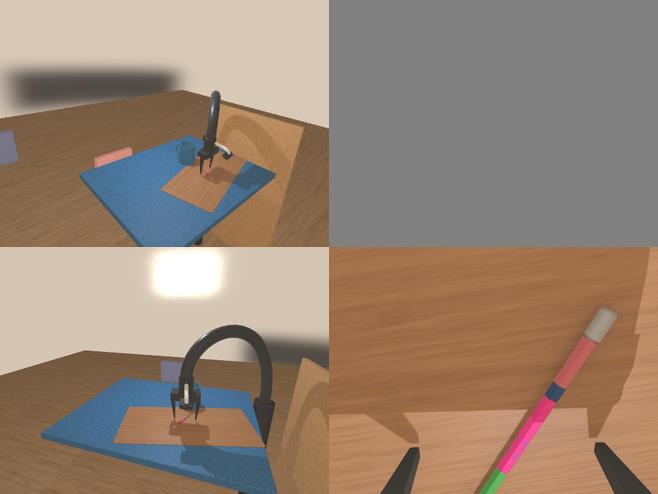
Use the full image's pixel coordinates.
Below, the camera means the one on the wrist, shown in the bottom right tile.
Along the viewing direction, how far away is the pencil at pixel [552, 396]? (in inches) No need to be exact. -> 5 inches
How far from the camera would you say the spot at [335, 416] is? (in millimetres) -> 139 millimetres
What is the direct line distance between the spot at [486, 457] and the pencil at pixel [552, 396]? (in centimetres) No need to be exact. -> 5 centimetres
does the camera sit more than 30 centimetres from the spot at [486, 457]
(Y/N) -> N
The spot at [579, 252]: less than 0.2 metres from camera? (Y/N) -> Y
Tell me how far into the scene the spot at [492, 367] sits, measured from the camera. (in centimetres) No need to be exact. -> 13 centimetres
